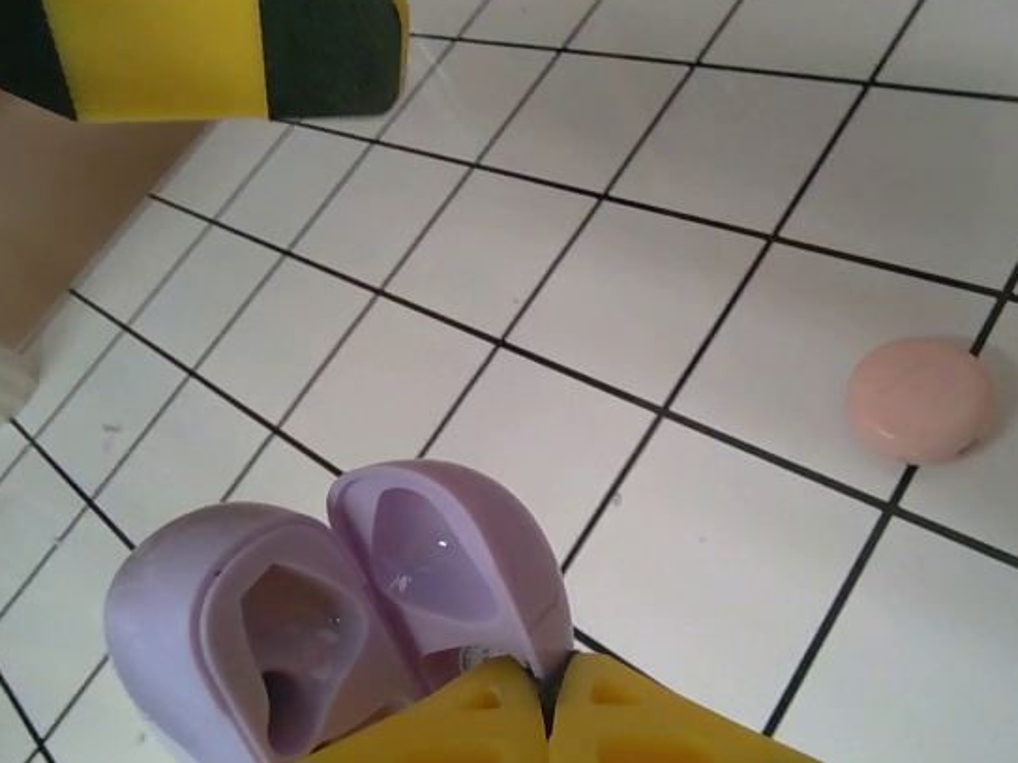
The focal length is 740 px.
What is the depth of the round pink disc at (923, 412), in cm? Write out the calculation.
Actual size ≈ 4.9 cm
Edges: (923, 336), (923, 465)
Apparent size = 465 - 336 = 129 px
Distance = focal length · actual size / apparent size = 740 · 4.9 / 129 = 28.1 cm
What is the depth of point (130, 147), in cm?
63.3
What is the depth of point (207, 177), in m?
0.582
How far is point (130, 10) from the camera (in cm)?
10.5
